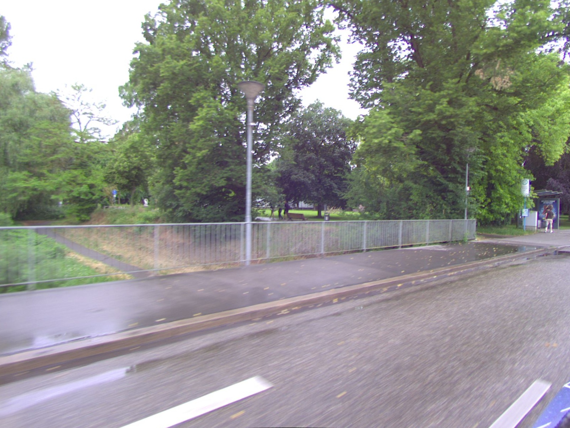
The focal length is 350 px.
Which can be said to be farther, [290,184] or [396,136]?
[290,184]

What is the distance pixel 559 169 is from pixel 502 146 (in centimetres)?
2158

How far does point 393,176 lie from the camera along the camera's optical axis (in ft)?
65.3

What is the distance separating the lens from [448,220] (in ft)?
59.2

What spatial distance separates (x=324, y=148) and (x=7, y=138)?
117 feet

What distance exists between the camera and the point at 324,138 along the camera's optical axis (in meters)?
38.3

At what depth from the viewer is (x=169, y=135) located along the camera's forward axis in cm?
2471

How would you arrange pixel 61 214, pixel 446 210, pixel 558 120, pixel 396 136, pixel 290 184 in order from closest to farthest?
pixel 396 136, pixel 446 210, pixel 558 120, pixel 290 184, pixel 61 214

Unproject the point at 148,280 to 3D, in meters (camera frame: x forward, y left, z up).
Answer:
(24.08, 9.17, -4.30)

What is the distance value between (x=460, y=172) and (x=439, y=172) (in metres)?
1.15

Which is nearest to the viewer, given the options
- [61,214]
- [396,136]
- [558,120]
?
[396,136]

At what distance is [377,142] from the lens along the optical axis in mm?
12814

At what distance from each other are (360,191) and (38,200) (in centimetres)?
5646

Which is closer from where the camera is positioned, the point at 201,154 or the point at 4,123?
the point at 201,154

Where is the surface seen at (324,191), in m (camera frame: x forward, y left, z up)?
(35.10, -3.92, 2.13)

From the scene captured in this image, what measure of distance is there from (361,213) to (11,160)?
41386 millimetres

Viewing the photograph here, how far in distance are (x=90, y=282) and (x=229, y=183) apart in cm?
1150

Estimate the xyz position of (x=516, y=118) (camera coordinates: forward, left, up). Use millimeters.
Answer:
(19897, -13243, 5232)

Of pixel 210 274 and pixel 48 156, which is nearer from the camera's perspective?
pixel 210 274

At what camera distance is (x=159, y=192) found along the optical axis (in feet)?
96.1

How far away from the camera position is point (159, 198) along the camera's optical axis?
90.9ft

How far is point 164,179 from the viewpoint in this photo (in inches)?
1178

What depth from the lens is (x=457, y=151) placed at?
16.5m
